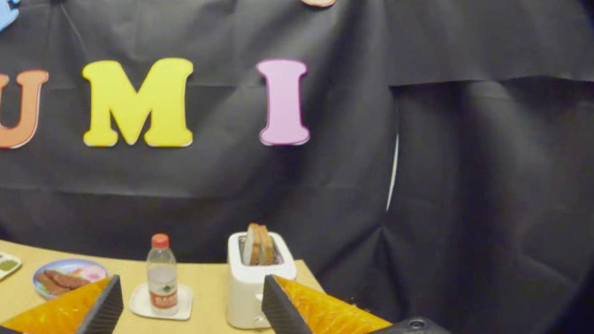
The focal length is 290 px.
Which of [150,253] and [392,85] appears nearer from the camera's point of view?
[150,253]

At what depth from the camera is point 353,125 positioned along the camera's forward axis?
37.50 inches

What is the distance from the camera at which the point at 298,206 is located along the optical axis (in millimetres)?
957

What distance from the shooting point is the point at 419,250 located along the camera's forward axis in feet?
2.724

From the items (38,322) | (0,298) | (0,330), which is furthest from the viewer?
(0,298)

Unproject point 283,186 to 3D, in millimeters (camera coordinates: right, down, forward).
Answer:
(-43, 73, 929)

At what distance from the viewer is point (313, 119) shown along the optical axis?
923mm

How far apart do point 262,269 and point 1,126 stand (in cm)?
97.5

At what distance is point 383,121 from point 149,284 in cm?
88.7

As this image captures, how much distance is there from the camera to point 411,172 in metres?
0.914

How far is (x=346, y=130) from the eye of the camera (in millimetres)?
954

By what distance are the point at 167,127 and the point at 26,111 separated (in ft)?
1.655

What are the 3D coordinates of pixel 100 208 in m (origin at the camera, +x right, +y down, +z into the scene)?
(-0.599, 0.159, 0.727)

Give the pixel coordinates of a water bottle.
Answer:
(161, 273)

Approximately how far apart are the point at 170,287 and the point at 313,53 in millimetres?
865

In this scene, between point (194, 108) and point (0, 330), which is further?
point (194, 108)

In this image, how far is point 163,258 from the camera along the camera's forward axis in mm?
445

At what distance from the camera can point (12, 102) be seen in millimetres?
557

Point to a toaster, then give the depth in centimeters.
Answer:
(254, 279), 46.2 centimeters
